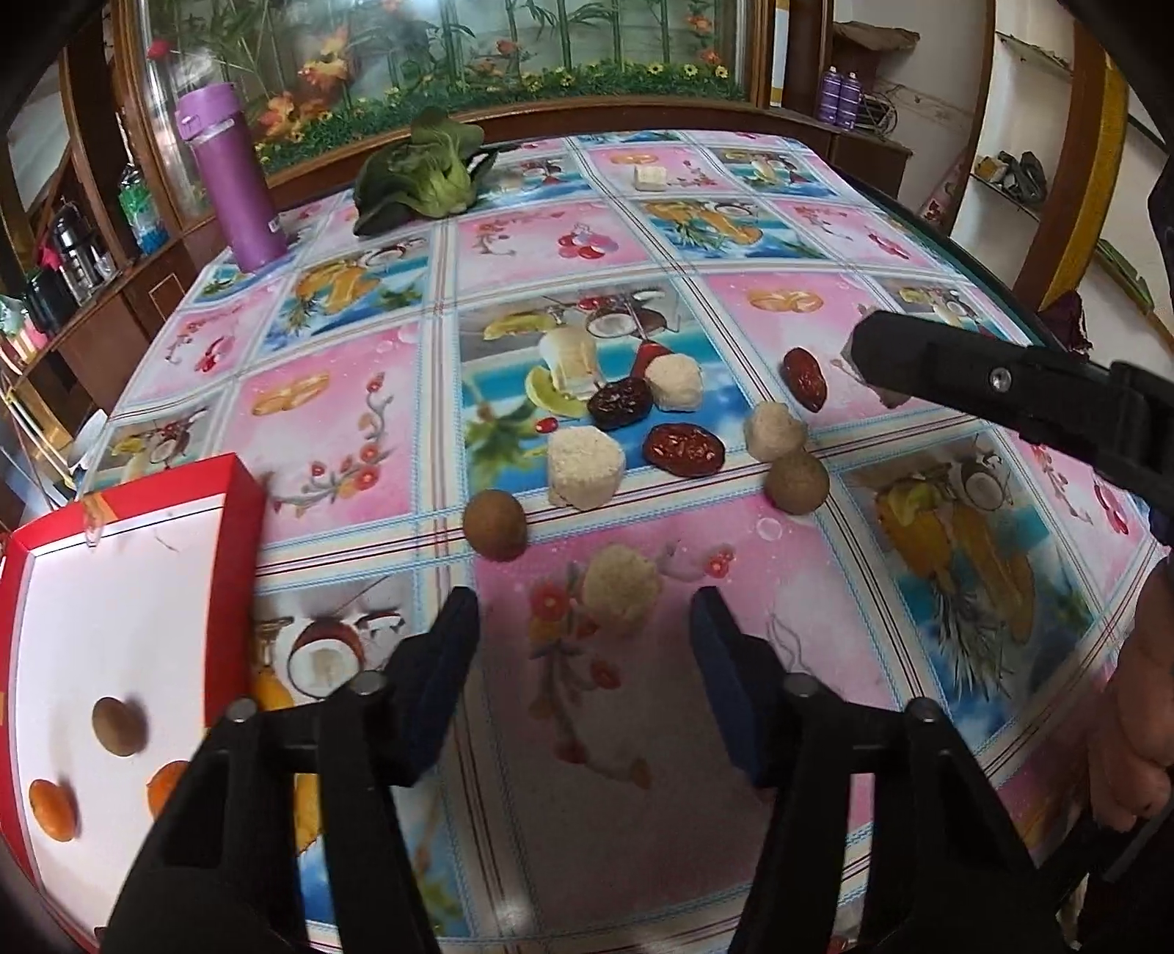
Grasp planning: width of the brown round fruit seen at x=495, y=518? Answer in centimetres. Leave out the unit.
2.0
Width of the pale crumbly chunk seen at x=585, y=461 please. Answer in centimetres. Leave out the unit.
2.6
